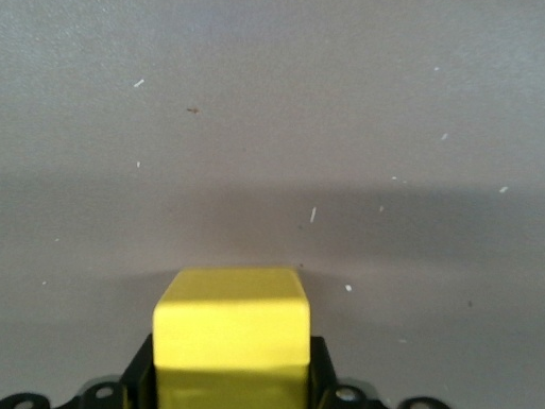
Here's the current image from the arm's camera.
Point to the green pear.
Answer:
I don't see a green pear.
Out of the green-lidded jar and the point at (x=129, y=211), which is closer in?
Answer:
I don't see any green-lidded jar in this image.
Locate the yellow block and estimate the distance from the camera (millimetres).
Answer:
(x=232, y=352), 131 millimeters
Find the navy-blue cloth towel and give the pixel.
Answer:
The camera can't see the navy-blue cloth towel from here.
